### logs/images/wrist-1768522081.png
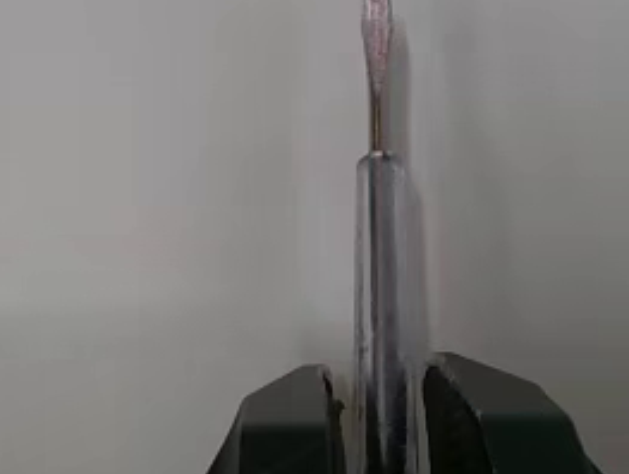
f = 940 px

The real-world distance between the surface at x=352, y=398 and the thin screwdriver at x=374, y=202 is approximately 23mm.
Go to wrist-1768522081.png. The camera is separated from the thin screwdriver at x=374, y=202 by 110mm.
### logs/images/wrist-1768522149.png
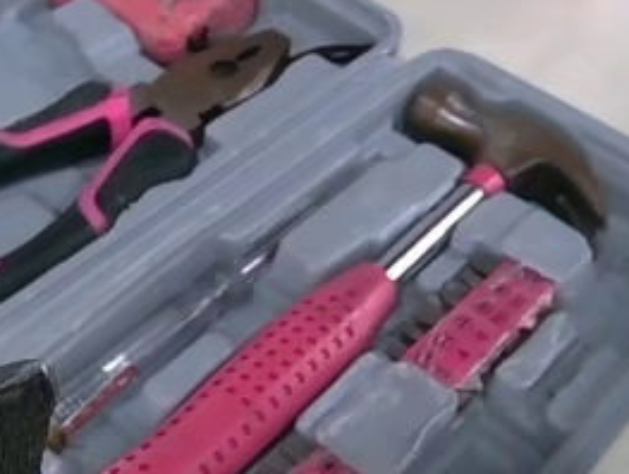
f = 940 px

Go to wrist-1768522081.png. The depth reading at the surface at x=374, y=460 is 96mm.
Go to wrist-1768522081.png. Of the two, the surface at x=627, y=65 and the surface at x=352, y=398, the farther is the surface at x=627, y=65.
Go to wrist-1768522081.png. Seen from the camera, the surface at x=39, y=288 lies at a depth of 104mm.
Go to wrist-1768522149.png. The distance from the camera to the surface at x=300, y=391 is 221mm.
